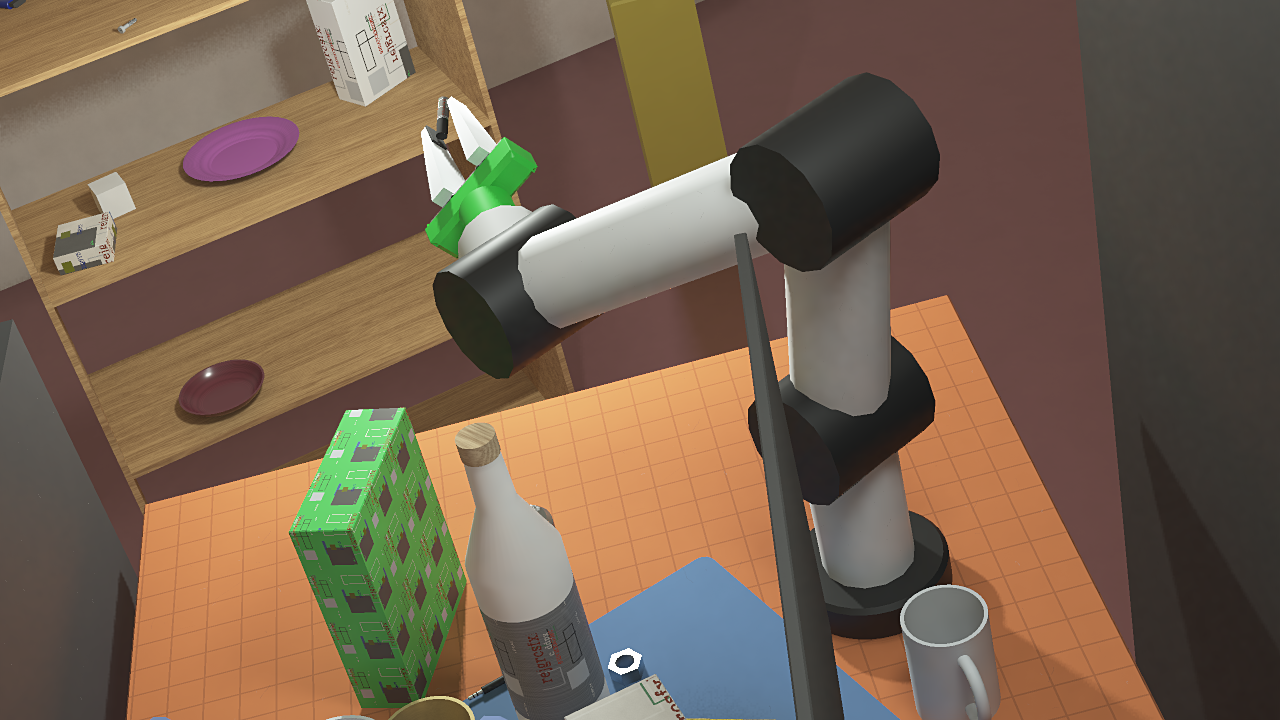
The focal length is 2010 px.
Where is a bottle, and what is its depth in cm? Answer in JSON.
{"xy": [526, 591], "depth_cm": 149.1}
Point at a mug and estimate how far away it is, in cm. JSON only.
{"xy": [955, 666], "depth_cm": 149.2}
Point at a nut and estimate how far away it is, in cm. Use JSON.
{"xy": [628, 672], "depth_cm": 163.7}
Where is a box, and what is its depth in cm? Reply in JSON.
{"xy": [380, 557], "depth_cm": 161.1}
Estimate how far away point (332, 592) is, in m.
1.608
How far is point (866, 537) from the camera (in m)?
1.598
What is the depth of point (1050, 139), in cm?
352.1
